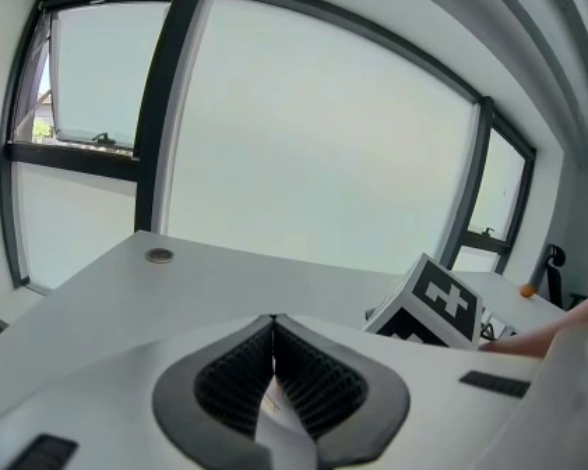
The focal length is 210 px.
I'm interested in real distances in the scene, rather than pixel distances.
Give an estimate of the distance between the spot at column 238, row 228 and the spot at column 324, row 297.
~0.538 m.
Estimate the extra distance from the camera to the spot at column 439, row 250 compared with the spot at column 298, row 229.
~0.260 m.
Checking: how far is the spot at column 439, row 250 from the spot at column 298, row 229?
~0.917 m.
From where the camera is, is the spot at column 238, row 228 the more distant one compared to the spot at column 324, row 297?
Yep.
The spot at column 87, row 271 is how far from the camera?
~0.266 m.
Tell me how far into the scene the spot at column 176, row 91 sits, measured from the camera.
~0.582 m.
